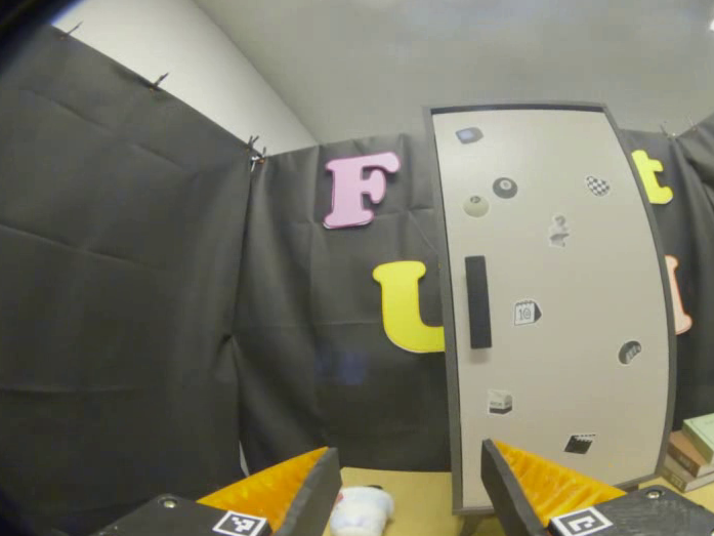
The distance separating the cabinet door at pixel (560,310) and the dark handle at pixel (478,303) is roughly 5 inches.
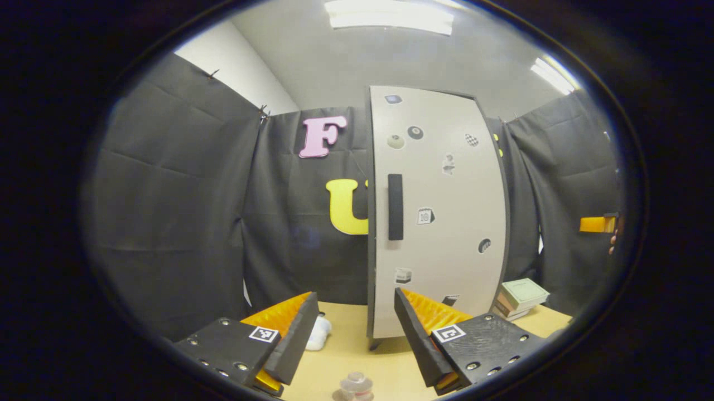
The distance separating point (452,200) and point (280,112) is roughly 100 inches.
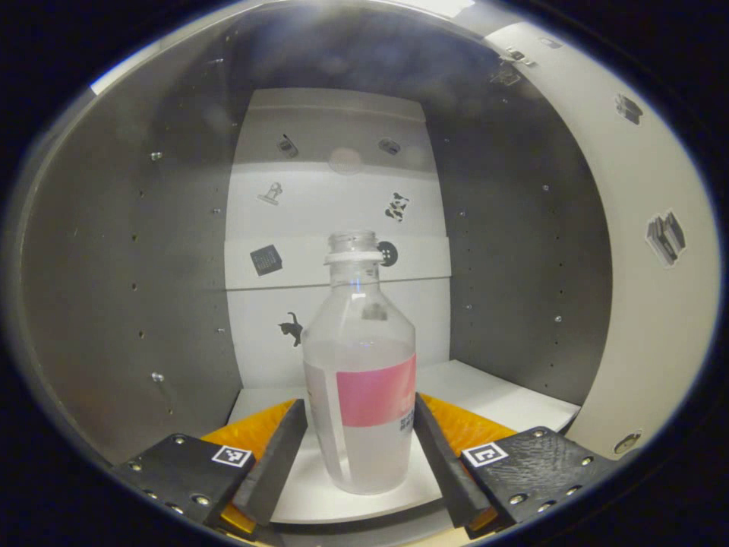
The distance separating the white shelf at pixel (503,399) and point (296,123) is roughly 24 inches.
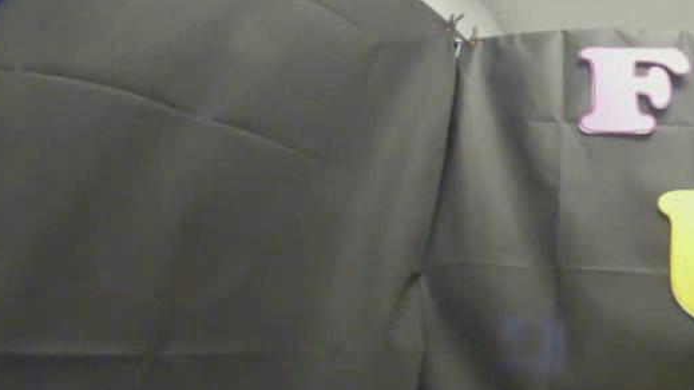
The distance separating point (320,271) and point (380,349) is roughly 9 inches.
